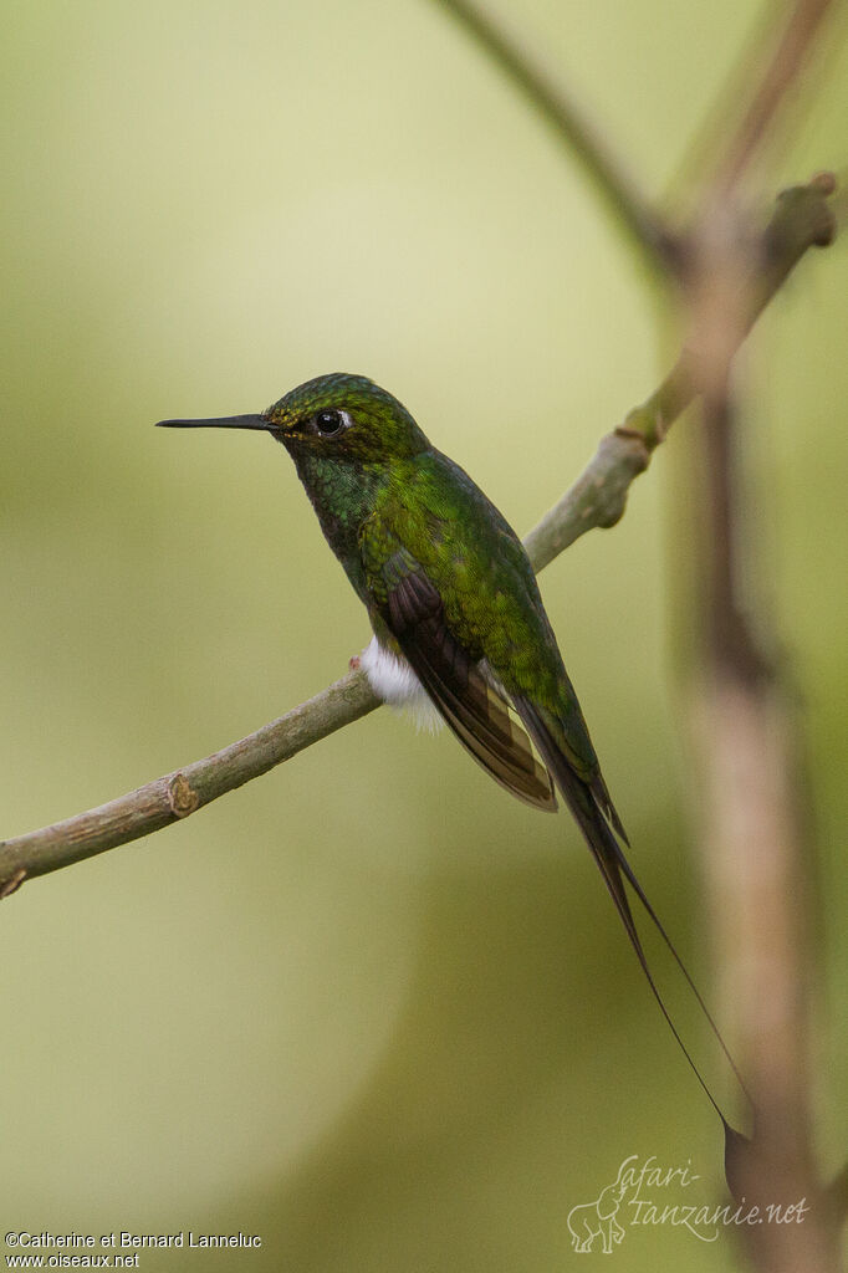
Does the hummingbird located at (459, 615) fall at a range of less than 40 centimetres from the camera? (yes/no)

Yes

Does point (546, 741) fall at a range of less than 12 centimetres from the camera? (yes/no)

No

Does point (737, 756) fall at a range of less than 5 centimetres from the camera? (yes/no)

No

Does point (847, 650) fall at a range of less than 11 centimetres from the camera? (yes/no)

No

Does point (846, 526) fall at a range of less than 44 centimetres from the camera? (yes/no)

Yes

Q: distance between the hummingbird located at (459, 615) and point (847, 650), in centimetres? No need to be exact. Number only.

7

